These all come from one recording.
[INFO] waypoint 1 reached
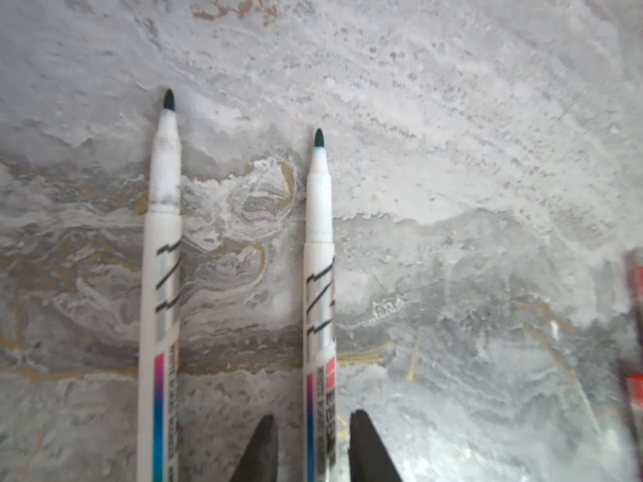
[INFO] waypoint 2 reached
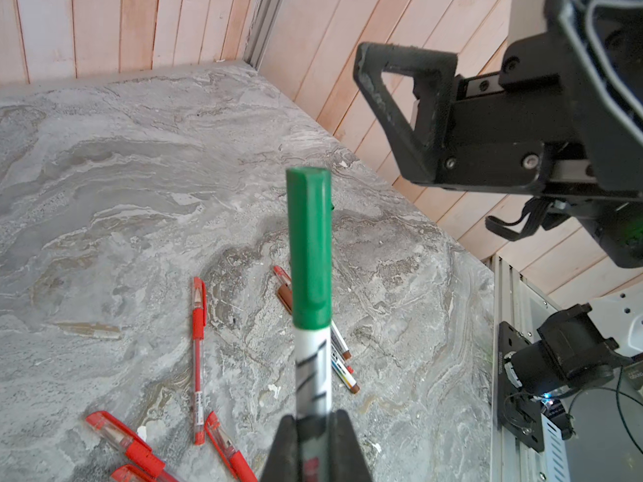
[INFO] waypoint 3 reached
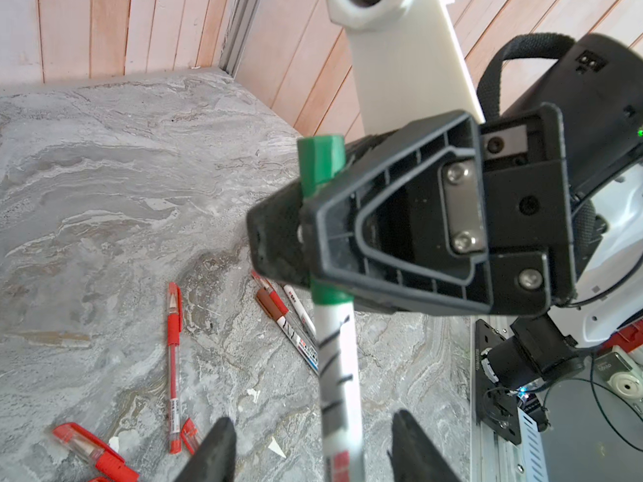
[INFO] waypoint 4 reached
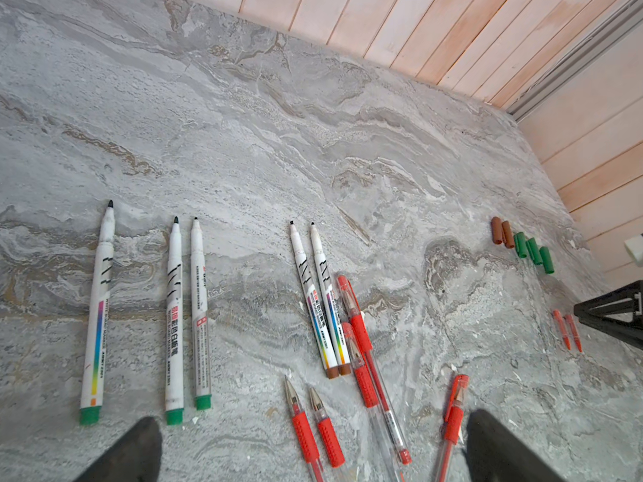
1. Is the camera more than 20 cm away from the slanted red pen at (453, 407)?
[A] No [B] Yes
[B] Yes
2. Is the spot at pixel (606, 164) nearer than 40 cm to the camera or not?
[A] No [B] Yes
[A] No
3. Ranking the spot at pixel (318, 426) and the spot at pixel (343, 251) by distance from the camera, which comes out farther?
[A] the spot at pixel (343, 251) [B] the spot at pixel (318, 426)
[A] the spot at pixel (343, 251)
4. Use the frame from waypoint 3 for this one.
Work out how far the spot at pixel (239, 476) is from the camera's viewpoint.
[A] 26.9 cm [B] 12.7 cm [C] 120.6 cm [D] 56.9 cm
[A] 26.9 cm
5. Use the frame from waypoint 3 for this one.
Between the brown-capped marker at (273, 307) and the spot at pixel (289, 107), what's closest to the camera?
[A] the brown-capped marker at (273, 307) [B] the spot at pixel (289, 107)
[A] the brown-capped marker at (273, 307)
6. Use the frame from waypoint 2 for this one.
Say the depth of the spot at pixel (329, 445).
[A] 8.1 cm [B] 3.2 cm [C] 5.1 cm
[A] 8.1 cm
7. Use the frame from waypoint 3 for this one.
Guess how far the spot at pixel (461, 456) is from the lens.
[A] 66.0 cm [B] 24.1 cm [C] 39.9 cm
[C] 39.9 cm
